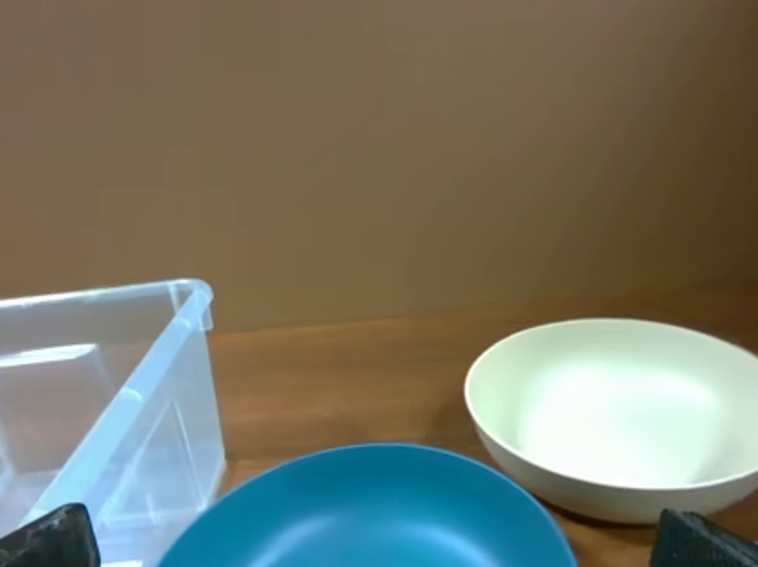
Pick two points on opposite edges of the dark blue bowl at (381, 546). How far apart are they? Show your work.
True span ≈ 19.3 cm
Edge pixels: (173, 545), (568, 545)
Apparent span = 568 - 173 = 395 px
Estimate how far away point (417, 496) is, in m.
0.341
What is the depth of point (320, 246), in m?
0.606
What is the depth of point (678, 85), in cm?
54.1
